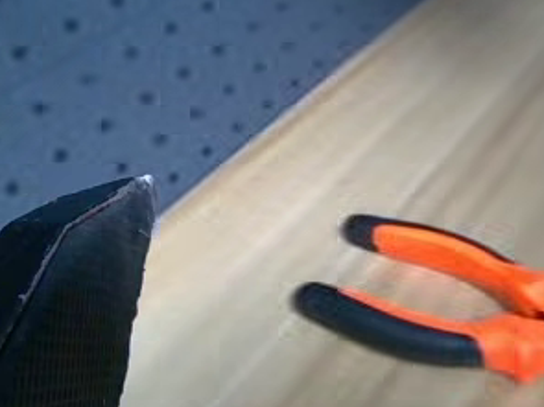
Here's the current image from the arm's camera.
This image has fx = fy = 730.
Which of the point at [211, 48] and the pliers at pixel [502, 319] is at the greater distance from the camera?
The point at [211, 48], it's more distant.
Which one is farther, camera-wise: the point at [21, 135] or the point at [465, 19]?
The point at [465, 19] is the more distant one.
Based on this photo, what's the distance between the pliers at pixel [502, 319] and the point at [21, 135] in millimeters? No need to be exact.
roughly 199 millimetres
Is the point at [244, 280] nearer to the camera than the point at [89, 279], or the other way round?
The point at [89, 279] is in front.
How far off is the point at [484, 229] from whoever took this picture in millimeters? No need to be exact.
324 millimetres.
From this vantage point, how far off is the point at [436, 350] in millimeters? No need to be exact.
267 millimetres or so.
